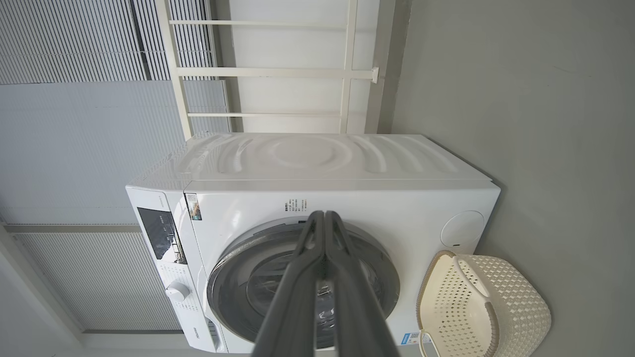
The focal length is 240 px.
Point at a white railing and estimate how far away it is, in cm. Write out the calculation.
Position in the image: (347, 73)
Edges: (169, 70), (352, 62)
Size in pixels = √((352 − 169)² + (70 − 62)²) = 183 px
Actual size ≈ 77.9 cm
Depth = focal length × actual size ÷ size in pixels = 240 × 77.9 ÷ 183 = 102.2 cm
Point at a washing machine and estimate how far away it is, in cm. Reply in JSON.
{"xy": [225, 200], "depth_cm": 47.6}
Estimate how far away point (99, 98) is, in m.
1.208
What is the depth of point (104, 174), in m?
1.389
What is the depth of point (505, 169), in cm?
51.5
